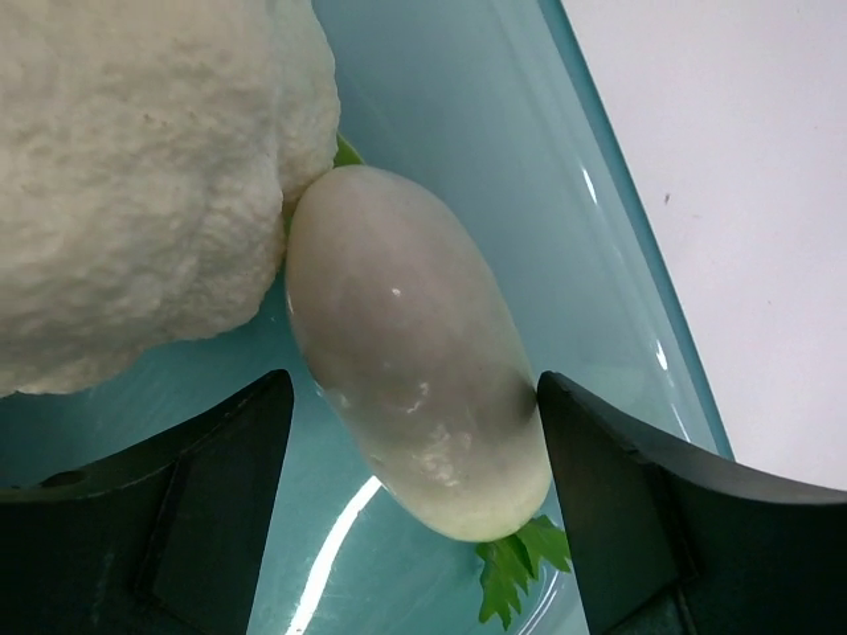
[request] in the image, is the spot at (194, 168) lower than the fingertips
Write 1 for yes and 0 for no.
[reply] 0.
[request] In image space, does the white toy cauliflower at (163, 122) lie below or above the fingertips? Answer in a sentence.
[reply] In the picture, the white toy cauliflower at (163, 122) is above the fingertips.
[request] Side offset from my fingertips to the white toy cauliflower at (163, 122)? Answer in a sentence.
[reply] To line the gripper up with the white toy cauliflower at (163, 122), it needs to move 3.6 cm left.
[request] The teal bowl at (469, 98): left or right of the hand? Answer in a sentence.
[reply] With the gripper as reference, the teal bowl at (469, 98) sits to the right.
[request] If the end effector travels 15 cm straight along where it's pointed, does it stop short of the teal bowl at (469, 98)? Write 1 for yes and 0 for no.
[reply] 0
